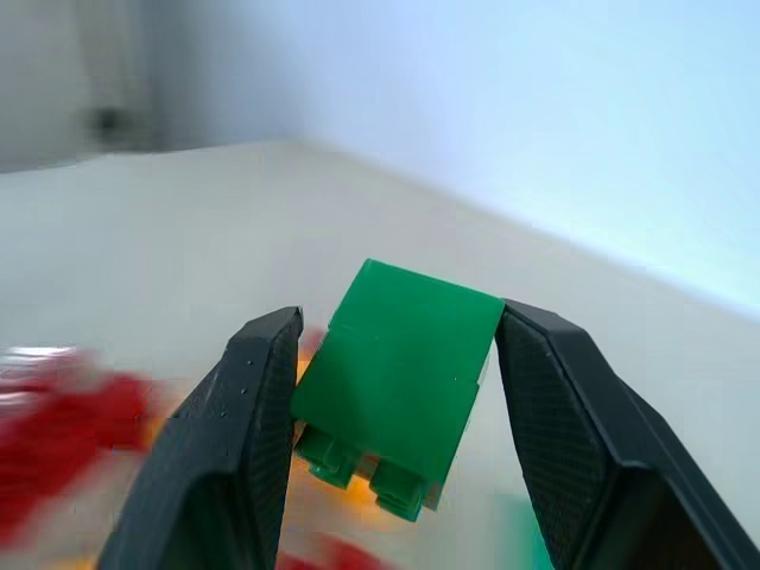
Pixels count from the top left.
What does the green block at (386, 392) measure across?
A. 26.2 centimetres
B. 13.0 centimetres
C. 6.4 centimetres
D. 3.2 centimetres
D
Can you tell how far the green block at (386, 392) is from the camera?
A. 5.3 centimetres
B. 14.5 centimetres
C. 23.9 centimetres
D. 8.8 centimetres
D
